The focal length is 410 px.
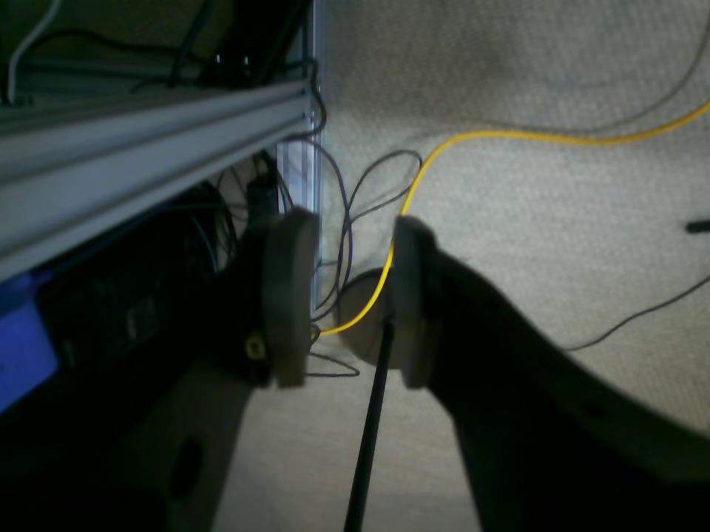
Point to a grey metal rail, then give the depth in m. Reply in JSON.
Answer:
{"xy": [83, 148], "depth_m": 0.187}

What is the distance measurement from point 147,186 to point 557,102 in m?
0.43

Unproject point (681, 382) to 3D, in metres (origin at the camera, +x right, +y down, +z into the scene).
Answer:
(0.460, 0.164, 0.571)

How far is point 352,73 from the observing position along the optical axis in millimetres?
475

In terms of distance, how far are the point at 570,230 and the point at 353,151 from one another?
11.39 inches

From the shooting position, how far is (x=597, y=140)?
1.505ft

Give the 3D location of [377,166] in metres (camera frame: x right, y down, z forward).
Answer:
(0.029, -0.127, 0.520)

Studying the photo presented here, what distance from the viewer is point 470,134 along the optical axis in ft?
1.58

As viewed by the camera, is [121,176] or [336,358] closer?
[121,176]

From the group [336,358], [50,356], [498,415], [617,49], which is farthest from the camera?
[336,358]

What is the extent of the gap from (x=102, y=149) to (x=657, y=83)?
51.7 cm

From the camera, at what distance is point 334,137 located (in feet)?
1.68

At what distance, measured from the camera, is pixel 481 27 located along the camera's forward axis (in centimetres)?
43.2

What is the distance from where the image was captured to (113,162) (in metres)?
0.20

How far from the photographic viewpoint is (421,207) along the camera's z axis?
53.0 cm

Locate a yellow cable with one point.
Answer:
[581,140]

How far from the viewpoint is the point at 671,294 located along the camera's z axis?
1.705ft

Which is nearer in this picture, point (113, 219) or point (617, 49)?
point (113, 219)

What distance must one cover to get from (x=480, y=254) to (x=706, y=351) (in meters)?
0.33
